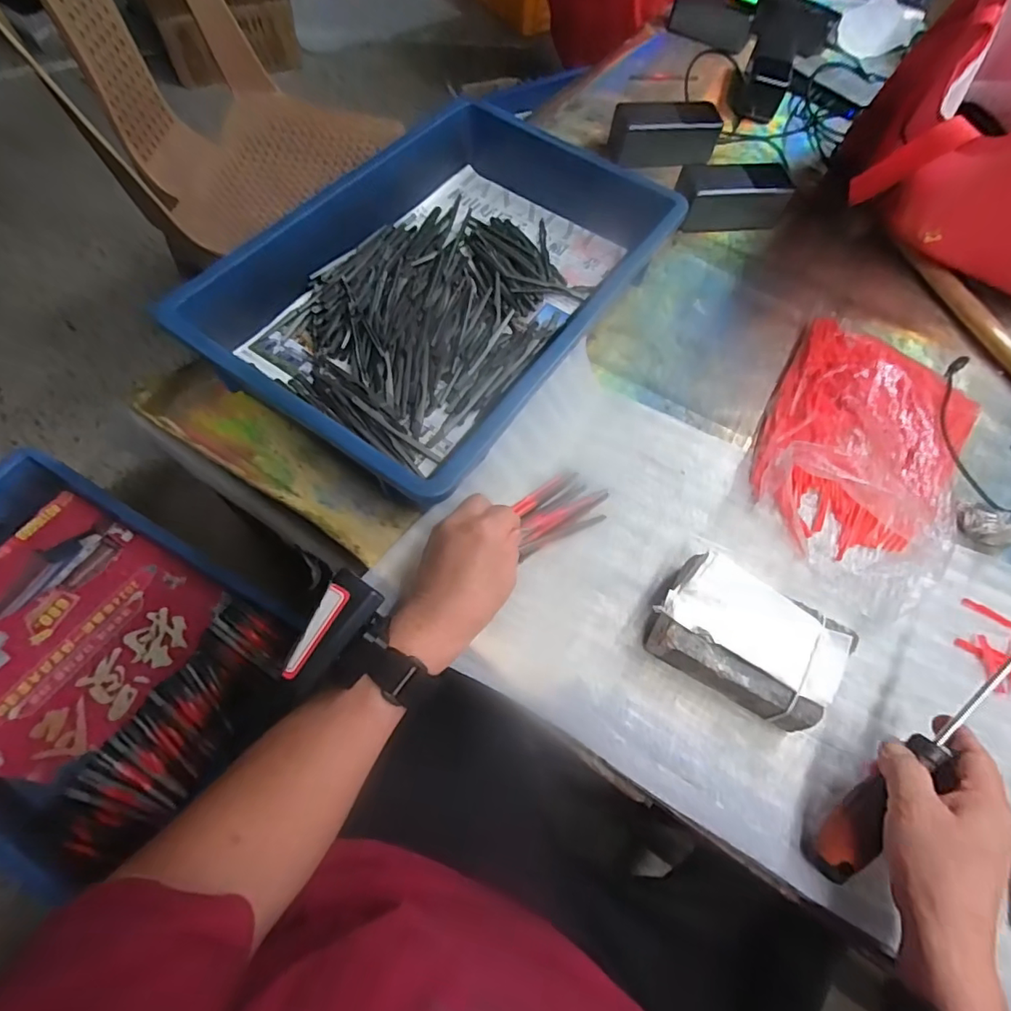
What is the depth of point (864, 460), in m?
0.454
